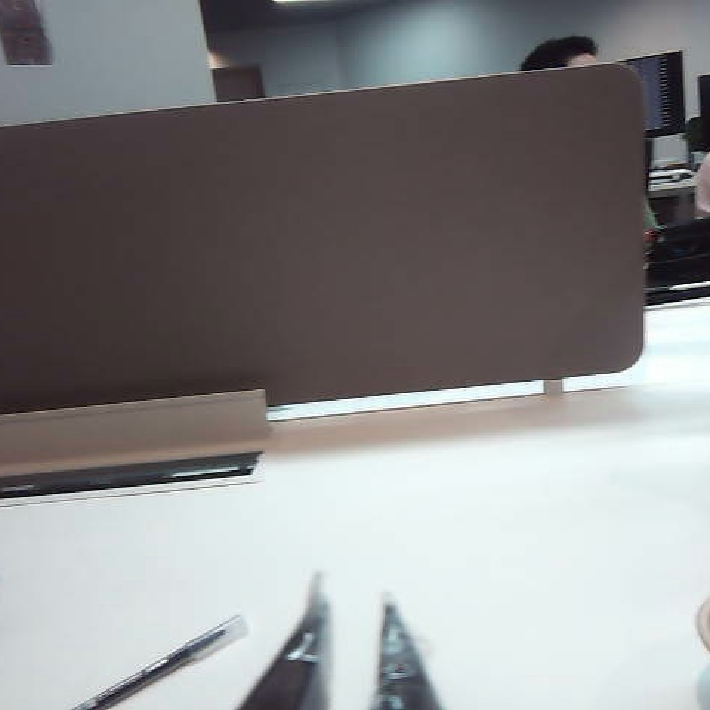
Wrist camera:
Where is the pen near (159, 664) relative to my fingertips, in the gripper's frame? 5.6 inches to the left, 10.9 inches down, 6.8 inches forward
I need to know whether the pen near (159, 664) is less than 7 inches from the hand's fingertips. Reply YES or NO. NO
